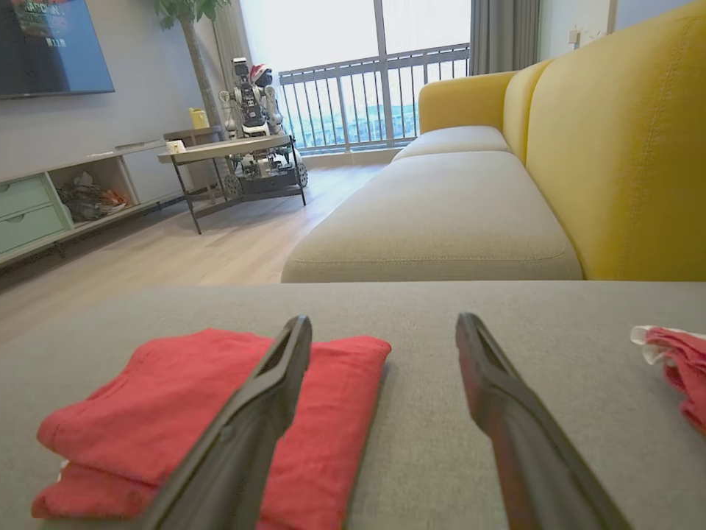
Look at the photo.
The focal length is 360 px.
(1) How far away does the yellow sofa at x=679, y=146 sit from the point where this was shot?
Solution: Around 1.5 ft.
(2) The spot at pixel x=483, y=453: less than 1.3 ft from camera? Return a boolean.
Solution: True
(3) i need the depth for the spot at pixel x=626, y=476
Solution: Around 0.6 ft.
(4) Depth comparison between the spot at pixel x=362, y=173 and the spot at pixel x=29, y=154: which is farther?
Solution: The spot at pixel x=362, y=173.
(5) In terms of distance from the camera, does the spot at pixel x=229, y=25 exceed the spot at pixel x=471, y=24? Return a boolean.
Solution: True
